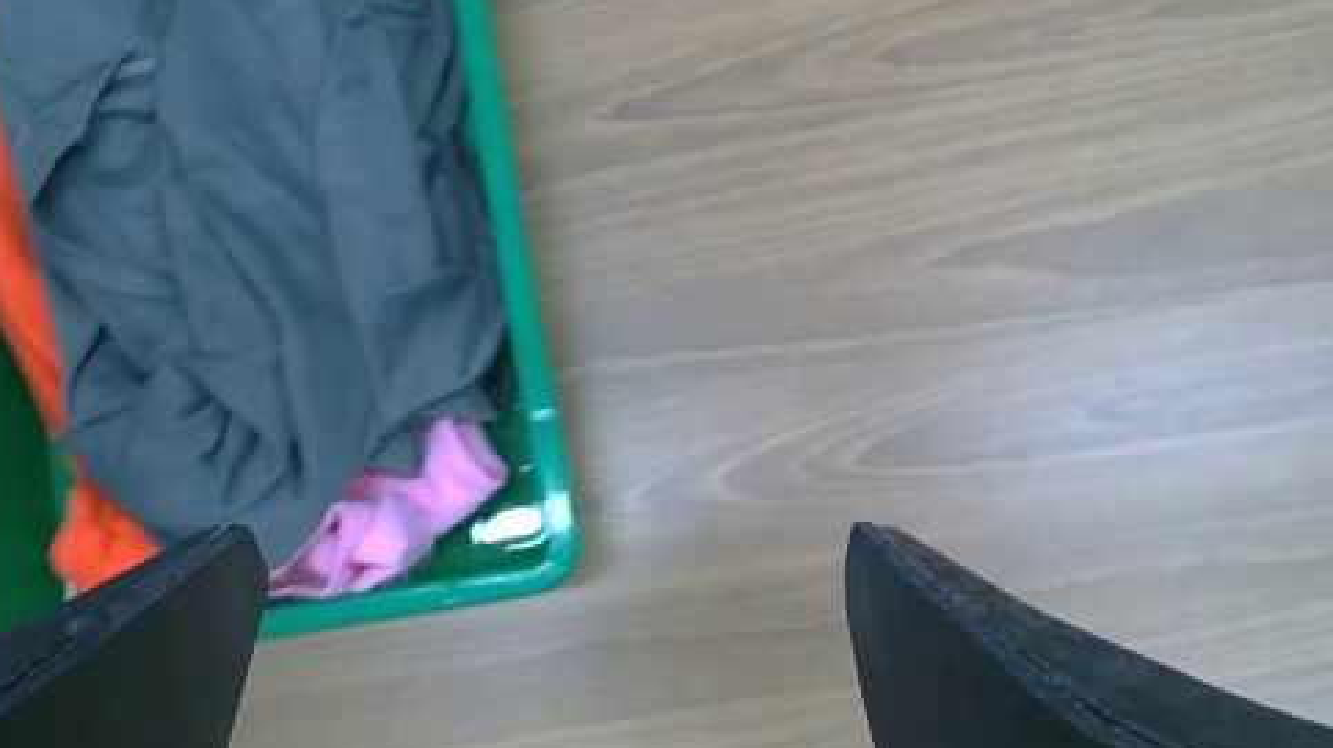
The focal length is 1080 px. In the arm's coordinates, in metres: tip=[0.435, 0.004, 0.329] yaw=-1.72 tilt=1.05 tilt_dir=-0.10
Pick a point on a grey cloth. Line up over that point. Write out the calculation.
Grey cloth: pixel (227, 64)
Where the gripper would land: (647, 583)
Offset right in the picture ≈ -0.158 m
Offset up in the picture ≈ 0.202 m
Picture right, in the arm's axes = (cos(yaw), sin(yaw)) = (cos(-1.72), sin(-1.72)) = (-0.149, -0.989)
Picture up, in the arm's axes = (-sin(yaw), cos(yaw)) = (0.989, -0.149)
Move = offset right × picture right + offset up × picture up = -0.158 × (-0.149, -0.989) + 0.202 × (0.989, -0.149) = (0.223, 0.126) m
Target = tip + move = (0.435, 0.004) + (0.223, 0.126) = (0.658, 0.130) m
Length of the move = √(0.223² + 0.126²) = 0.256 m
Lined up to begin with (within 0.02 m)? 0.256 ≥ 0.02, so no
